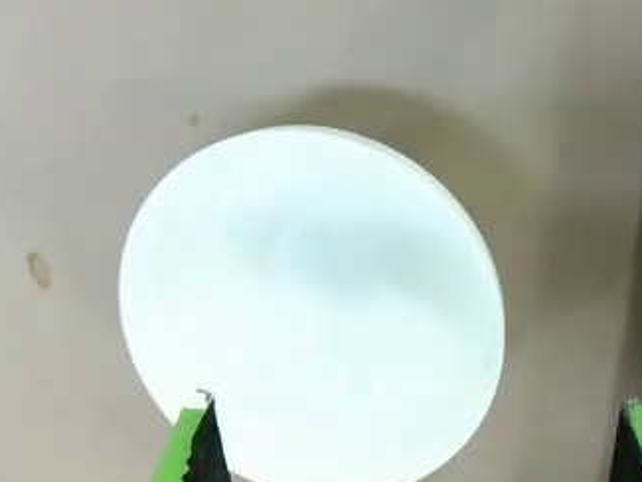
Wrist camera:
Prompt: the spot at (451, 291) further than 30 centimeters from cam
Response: nope

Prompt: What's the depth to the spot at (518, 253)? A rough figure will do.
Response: ~22 centimeters

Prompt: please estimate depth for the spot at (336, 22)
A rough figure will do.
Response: ~21 centimeters

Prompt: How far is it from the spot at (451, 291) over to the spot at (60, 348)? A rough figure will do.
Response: ~19 centimeters

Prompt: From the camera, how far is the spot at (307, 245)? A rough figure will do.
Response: ~19 centimeters

